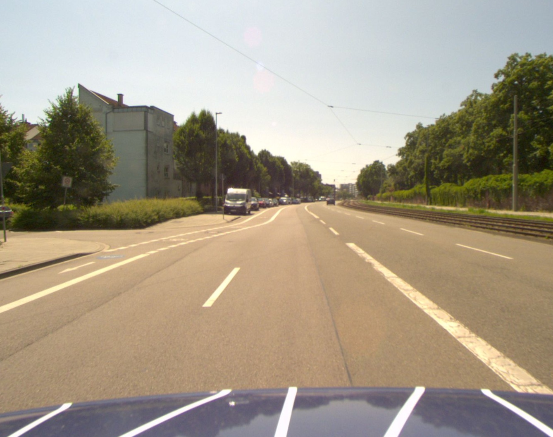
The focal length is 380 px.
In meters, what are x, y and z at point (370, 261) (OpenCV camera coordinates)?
(2.37, 1.06, 9.36)

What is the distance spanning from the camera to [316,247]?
1197 cm

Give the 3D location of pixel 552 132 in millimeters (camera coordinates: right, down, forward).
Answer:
(28935, -9037, 37582)

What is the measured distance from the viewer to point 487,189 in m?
36.5

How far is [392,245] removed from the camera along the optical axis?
1237cm

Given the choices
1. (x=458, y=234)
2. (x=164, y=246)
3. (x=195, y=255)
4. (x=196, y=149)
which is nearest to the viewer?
(x=195, y=255)

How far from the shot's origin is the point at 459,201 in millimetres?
45882

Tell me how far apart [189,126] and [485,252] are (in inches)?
1281

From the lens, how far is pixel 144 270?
30.6 feet

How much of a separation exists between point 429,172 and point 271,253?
54.3 m

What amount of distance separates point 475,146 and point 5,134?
42626 mm

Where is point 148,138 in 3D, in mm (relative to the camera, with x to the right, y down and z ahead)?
(-13231, -8383, 39491)

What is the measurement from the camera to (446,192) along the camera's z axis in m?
50.6

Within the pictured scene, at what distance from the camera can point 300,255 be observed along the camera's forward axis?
10.7 meters

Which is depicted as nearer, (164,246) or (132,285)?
(132,285)

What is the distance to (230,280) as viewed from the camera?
780 centimetres

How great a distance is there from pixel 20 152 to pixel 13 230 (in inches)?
328

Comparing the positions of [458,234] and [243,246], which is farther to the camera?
[458,234]

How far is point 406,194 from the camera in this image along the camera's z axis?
78299 mm

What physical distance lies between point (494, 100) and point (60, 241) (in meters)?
39.4

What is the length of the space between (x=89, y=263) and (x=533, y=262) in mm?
11397

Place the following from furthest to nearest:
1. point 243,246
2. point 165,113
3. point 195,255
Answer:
1. point 165,113
2. point 243,246
3. point 195,255

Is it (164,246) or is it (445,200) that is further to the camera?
(445,200)
